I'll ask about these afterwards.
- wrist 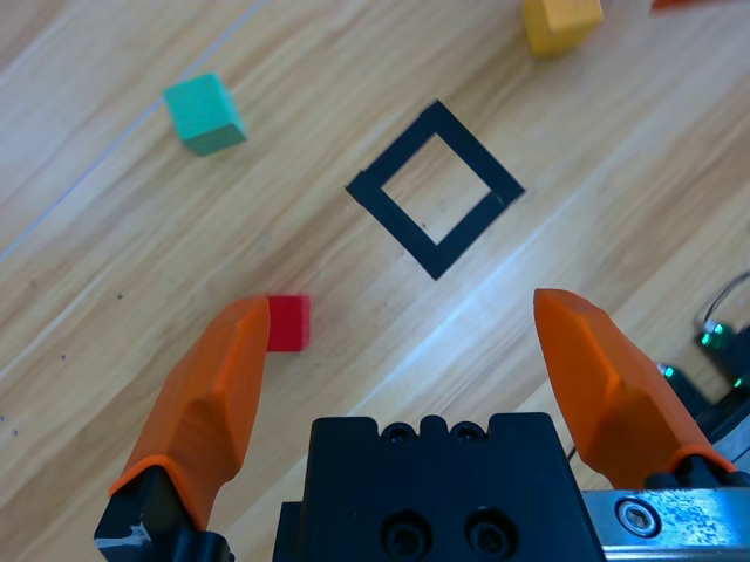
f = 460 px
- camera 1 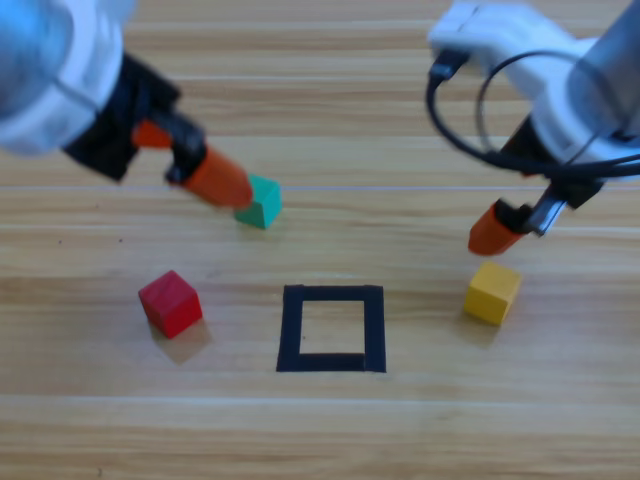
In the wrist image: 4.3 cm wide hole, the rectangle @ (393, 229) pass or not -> No
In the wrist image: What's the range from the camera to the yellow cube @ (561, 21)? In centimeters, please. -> 32.5
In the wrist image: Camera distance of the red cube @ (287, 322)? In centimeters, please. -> 32.5
